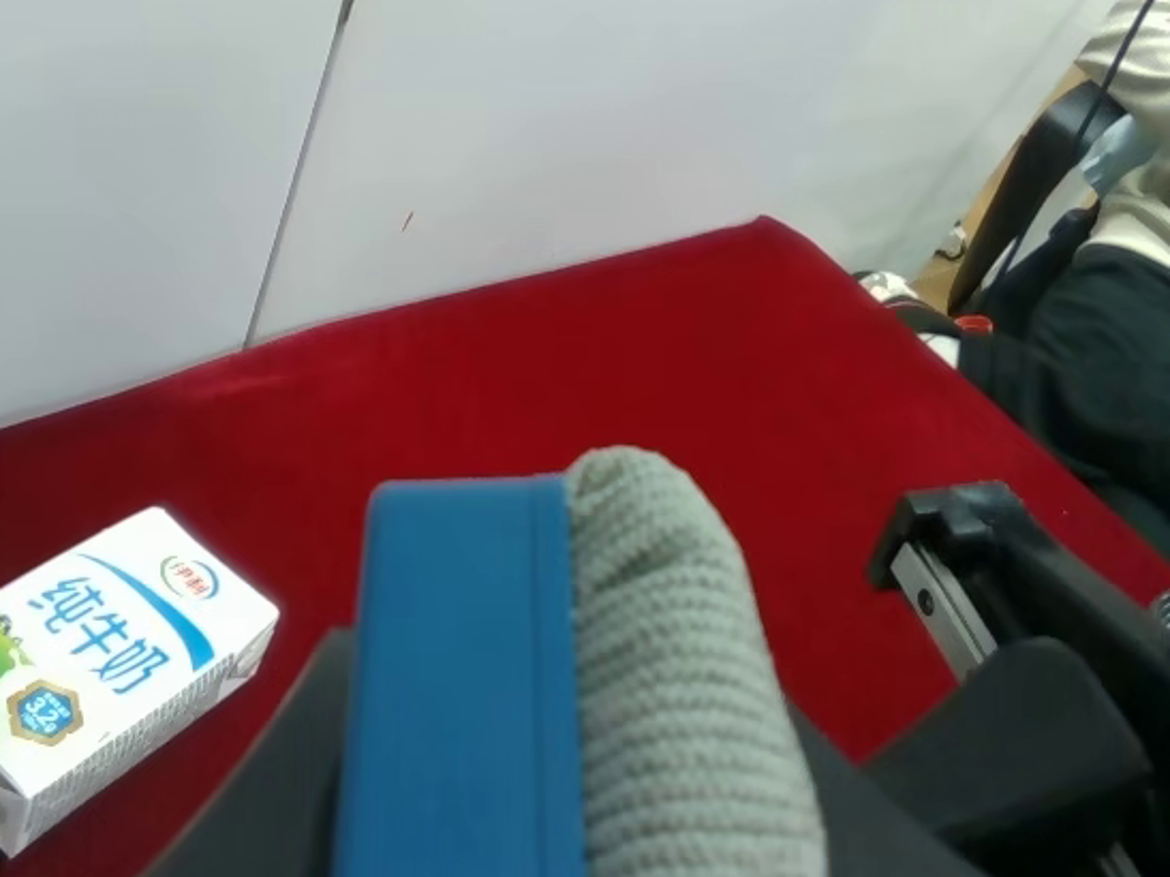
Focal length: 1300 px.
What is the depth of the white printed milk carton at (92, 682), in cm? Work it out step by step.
Actual span: about 6.9 cm
Opposite edges: (17, 581), (146, 753)
Span in pixels = sqrt((146 - 17)^2 + (753 - 581)^2) = 215 px
Depth = focal length * actual span / span in pixels = 1300 * 6.9 / 215 = 41.7 cm
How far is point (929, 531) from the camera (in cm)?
24.2
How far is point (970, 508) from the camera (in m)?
0.241
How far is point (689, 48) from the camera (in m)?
0.702
